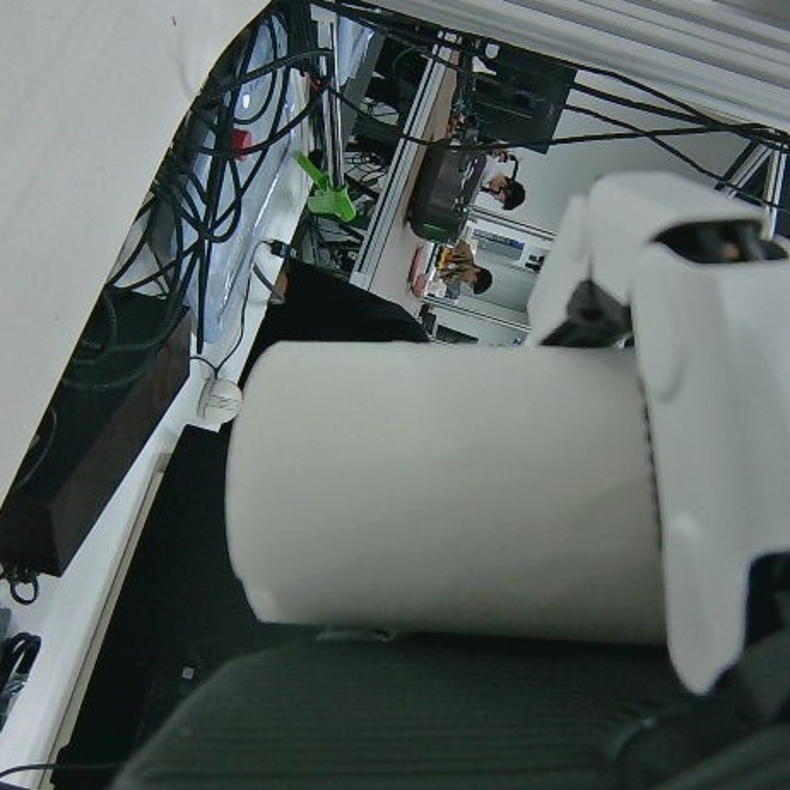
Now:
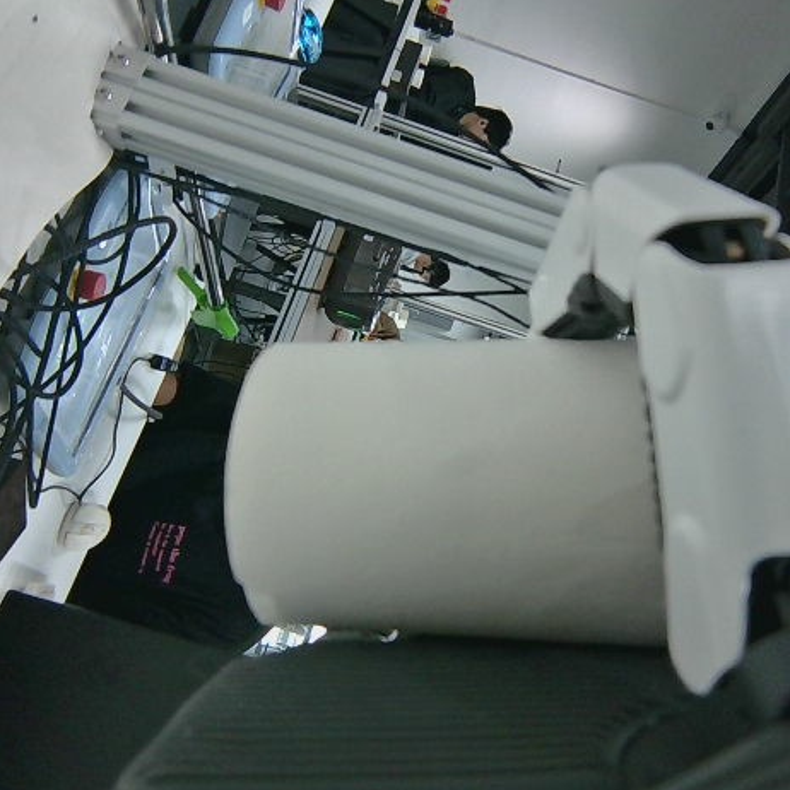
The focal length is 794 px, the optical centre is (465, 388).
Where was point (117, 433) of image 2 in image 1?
[244, 315]
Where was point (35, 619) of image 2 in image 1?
[211, 451]
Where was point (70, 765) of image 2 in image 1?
hidden
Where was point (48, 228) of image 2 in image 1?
[209, 73]
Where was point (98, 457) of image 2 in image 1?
[229, 335]
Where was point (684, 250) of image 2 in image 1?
on the gripper
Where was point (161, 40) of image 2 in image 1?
out of view
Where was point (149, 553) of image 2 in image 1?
hidden
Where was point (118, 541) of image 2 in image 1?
hidden
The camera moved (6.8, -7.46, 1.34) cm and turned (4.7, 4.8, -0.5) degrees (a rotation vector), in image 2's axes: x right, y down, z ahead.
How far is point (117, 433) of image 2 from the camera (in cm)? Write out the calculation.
Match in image 1: (244, 315)
Lens distortion: small
Without the rotation = (244, 315) rotated by (-4.7, -4.8, 0.5) degrees = (172, 377)
Disparity in y = 377 - 433 = -56 px
Pixels from centre = 377 - 388 = -11 px
Depth = (focal length · move down - pixels from centre · move ahead) / disparity = (794 · (-7.46) - (-11) · 1.34) / (-56) = (-5923.24 - (-14.74)) / (-56) = -5908.5 / (-56) = 105.5 cm
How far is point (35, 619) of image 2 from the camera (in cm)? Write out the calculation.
Match in image 1: (211, 451)
Lens distortion: small
Without the rotation = (211, 451) rotated by (-4.7, -4.8, 0.5) degrees = (132, 518)
Disparity in y = 518 - 619 = -101 px
Pixels from centre = 518 - 388 = 130 px
Depth = (focal length · move down - pixels from centre · move ahead) / disparity = (794 · (-7.46) - 130 · 1.34) / (-101) = (-5923.24 - 174.2) / (-101) = -6097.44 / (-101) = 60.4 cm
